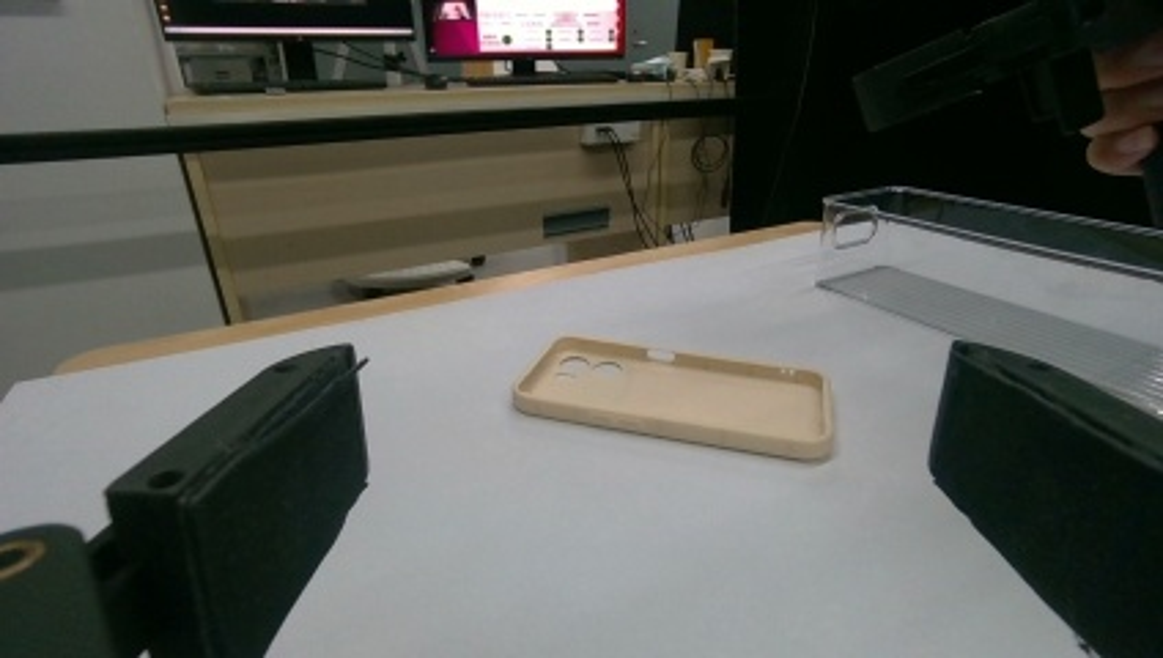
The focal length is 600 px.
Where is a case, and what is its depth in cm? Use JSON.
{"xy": [676, 396], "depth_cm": 34.2}
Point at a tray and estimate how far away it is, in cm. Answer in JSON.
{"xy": [988, 275], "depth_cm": 41.7}
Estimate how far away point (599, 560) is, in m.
0.23
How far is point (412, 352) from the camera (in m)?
0.40
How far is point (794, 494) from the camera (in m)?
0.26
